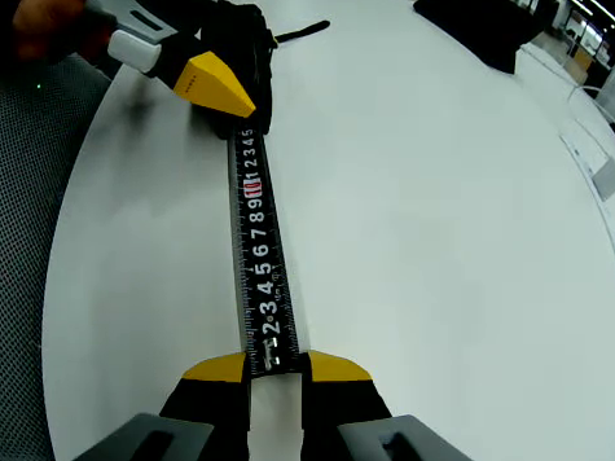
To grasp the tape measure, what opening width is needed in mm? No need to be exact.
23 millimetres
Could you estimate how far the tape measure is from the camera?
A) 114 millimetres B) 62 millimetres
A) 114 millimetres
